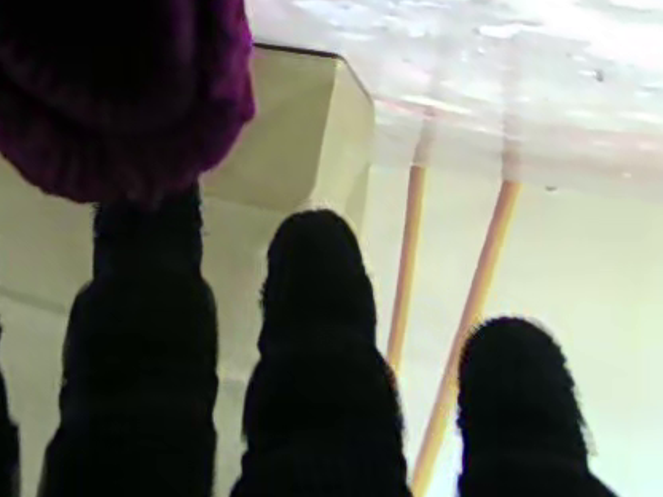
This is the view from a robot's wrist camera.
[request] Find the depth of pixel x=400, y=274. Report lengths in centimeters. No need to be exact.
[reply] Looks like 72 centimeters.
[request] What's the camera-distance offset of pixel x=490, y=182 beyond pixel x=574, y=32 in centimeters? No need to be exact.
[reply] It's 46 centimeters deeper.
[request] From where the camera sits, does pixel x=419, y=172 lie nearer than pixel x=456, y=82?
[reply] no
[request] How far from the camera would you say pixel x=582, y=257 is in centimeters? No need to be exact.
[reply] Pixel x=582, y=257 sits about 69 centimeters away.
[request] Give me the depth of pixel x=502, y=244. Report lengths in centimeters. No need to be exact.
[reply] It's 71 centimeters away.
